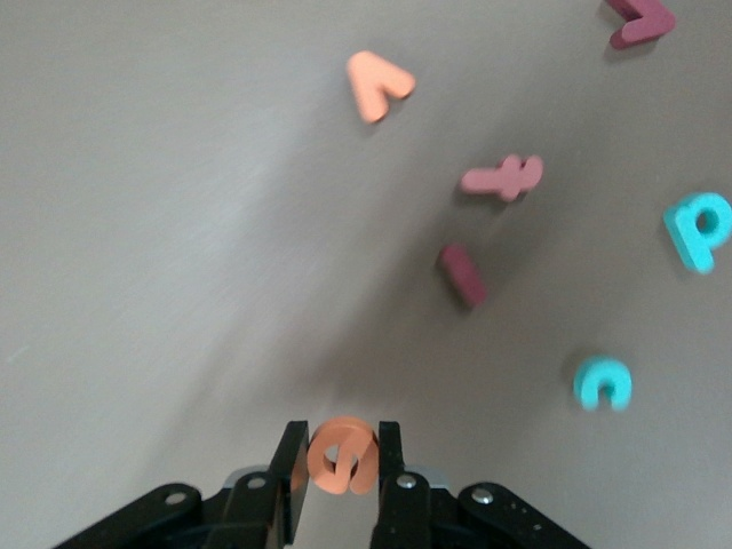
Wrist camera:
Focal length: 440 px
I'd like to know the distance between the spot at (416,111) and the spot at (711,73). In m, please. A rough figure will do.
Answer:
~0.13 metres.
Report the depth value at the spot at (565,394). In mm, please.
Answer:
~207 millimetres.
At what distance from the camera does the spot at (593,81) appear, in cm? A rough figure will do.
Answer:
~18 centimetres.
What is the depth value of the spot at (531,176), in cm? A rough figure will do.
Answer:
~18 centimetres.
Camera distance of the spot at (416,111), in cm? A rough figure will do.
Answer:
~18 centimetres.
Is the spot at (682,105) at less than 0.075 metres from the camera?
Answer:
No.
